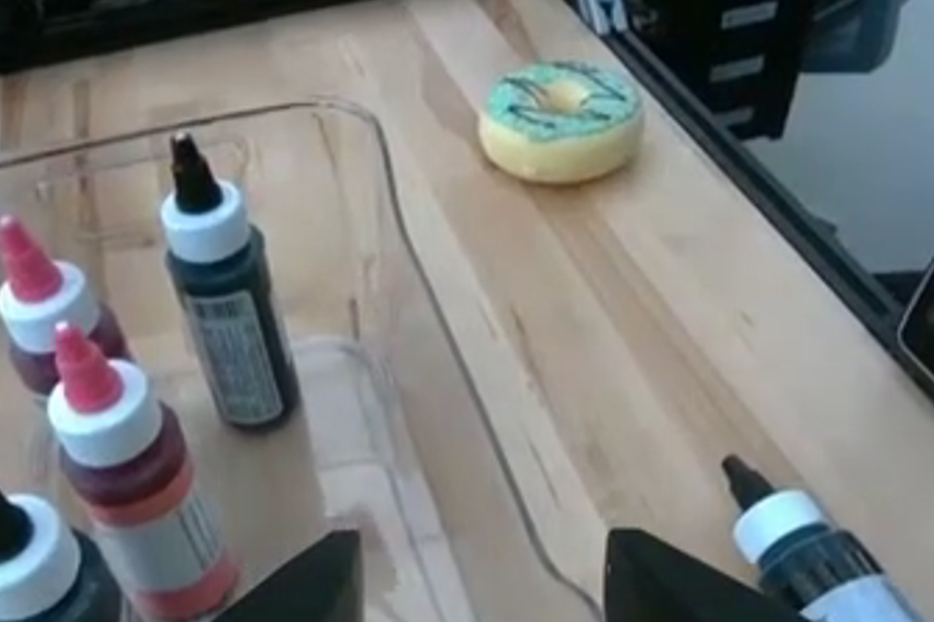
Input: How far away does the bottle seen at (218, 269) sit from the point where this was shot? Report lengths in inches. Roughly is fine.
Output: 12 in, roughly.
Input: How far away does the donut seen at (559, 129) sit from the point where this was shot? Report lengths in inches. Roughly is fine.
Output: 17 in, roughly.
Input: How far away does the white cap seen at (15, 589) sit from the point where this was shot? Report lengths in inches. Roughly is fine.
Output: 8 in, roughly.
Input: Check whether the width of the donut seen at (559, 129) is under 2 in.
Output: no
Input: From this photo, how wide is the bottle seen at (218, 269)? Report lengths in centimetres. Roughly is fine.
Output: Best guess: 3 cm.
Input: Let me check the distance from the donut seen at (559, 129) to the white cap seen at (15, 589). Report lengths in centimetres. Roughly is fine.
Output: I get 33 cm.
